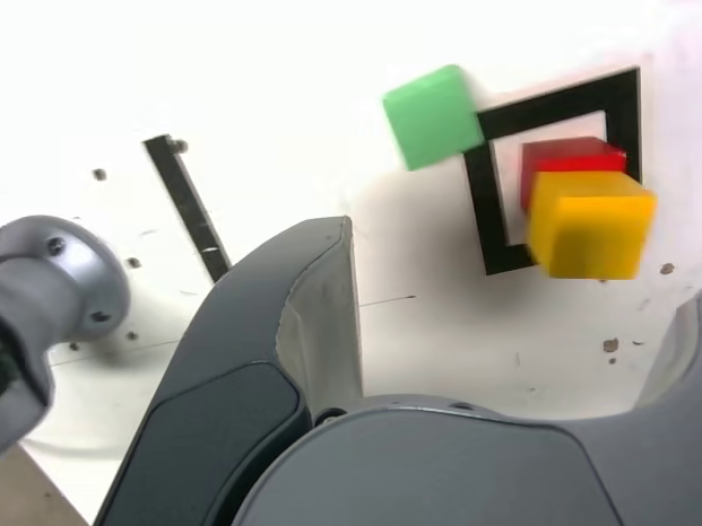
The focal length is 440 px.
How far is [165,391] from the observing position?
0.073 meters

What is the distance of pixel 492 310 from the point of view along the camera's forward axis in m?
0.310

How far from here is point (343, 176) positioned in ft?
0.906

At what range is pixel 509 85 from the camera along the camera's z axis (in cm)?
24.4

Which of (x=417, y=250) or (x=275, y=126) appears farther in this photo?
(x=417, y=250)

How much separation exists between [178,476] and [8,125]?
32.1 centimetres

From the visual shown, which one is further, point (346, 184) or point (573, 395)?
point (573, 395)

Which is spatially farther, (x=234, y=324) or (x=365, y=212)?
(x=365, y=212)

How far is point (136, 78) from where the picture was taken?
261 millimetres

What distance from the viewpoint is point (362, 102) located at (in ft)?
0.837

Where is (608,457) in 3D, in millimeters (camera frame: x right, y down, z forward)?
(31, 24, 53)

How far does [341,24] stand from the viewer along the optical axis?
23.8 centimetres

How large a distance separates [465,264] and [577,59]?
0.438 ft

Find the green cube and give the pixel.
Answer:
(432, 116)

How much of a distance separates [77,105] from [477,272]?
10.96 inches

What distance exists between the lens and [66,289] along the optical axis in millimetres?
300

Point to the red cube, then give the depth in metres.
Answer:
(565, 163), 0.220 metres

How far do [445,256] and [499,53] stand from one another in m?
0.124

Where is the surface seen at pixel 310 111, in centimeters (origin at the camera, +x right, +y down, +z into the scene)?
(-2.4, -9.0, 26.0)

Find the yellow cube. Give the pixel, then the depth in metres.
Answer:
(588, 222), 0.195 metres
